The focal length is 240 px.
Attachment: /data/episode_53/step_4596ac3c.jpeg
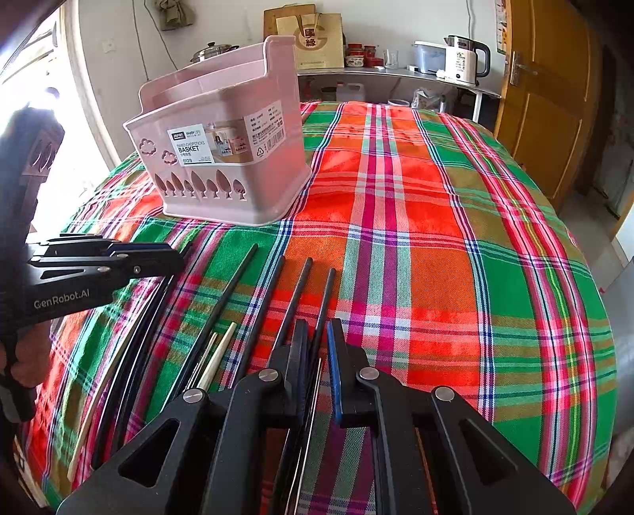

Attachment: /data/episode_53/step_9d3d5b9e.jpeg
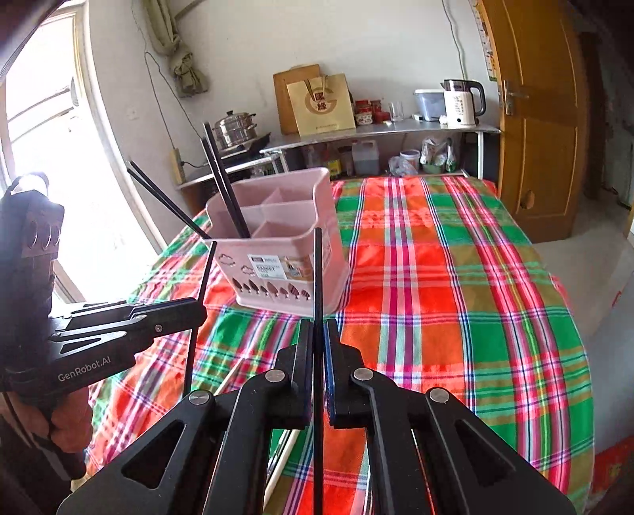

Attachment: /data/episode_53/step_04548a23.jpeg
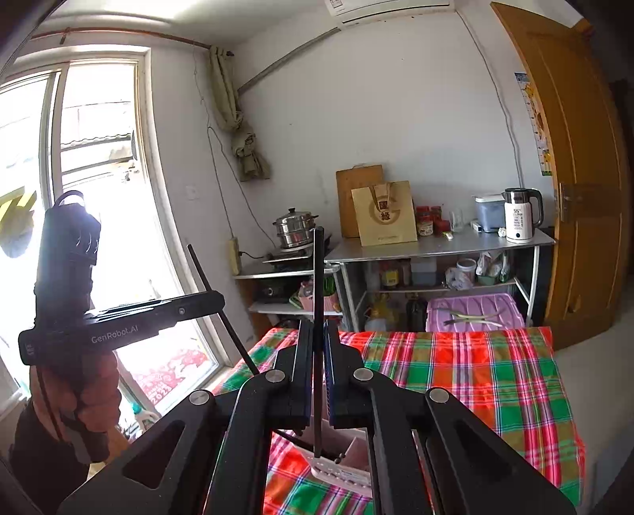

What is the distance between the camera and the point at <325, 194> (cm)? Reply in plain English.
From where the picture was taken, the point at <325, 194> is about 159.4 centimeters away.
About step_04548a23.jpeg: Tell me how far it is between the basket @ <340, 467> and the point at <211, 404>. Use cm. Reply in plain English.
The straight-line distance between the basket @ <340, 467> and the point at <211, 404> is 24.7 centimeters.
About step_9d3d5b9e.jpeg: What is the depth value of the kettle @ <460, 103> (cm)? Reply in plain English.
In camera coordinates, the kettle @ <460, 103> has a depth of 75.6 centimeters.
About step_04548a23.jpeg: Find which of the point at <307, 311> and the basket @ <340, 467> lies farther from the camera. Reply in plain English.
Seen from the camera, of the point at <307, 311> and the basket @ <340, 467> the further one is the point at <307, 311>.
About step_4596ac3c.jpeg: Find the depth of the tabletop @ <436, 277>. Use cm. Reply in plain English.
The depth of the tabletop @ <436, 277> is 13.8 centimeters.
